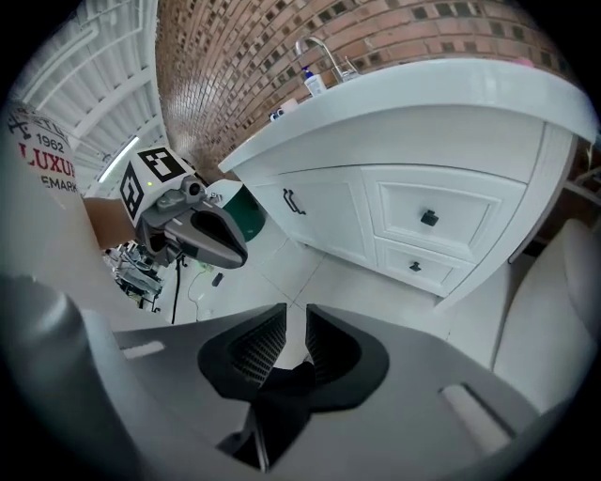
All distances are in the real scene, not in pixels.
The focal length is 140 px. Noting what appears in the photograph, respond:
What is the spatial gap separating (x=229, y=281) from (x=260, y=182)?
1107 millimetres

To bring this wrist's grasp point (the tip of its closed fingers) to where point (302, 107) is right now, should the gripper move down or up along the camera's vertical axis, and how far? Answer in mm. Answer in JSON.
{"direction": "up", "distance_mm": 267}

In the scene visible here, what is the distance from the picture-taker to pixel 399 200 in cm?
26.3

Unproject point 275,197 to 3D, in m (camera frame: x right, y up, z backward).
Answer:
(-0.120, 0.183, -0.647)

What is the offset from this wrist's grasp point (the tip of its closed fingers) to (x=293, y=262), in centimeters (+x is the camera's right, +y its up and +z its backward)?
(-5.2, -14.5, -97.0)

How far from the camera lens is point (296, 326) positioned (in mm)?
765

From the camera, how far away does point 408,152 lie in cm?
17.7

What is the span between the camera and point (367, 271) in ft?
2.544

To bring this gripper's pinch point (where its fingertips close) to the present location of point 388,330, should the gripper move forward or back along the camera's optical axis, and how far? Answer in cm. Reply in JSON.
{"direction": "back", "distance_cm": 4.4}

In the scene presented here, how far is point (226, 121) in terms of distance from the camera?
112.6 centimetres

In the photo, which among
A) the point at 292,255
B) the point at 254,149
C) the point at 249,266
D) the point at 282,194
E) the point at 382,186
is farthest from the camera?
the point at 249,266

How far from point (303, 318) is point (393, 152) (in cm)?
86.9

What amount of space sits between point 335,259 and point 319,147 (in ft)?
2.501

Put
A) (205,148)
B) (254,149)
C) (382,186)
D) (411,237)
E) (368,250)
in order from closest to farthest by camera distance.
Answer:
1. (382,186)
2. (411,237)
3. (254,149)
4. (368,250)
5. (205,148)

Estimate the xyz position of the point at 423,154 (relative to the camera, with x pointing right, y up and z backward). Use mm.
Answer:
(192, 129, -162)

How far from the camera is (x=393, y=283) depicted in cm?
66.1

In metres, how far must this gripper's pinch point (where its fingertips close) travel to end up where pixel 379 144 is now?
0.271

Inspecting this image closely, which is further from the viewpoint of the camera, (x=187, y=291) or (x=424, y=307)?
(x=187, y=291)

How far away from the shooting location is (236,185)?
1512mm

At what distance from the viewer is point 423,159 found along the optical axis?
16.9 centimetres

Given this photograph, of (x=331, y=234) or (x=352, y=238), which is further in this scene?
(x=331, y=234)

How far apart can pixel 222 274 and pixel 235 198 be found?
32.45 inches

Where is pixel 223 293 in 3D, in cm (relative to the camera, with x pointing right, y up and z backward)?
(-74.5, -54.9, -122.1)

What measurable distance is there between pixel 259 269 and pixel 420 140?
1272 mm

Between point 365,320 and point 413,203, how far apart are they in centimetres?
28.2

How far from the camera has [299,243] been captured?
1.060m
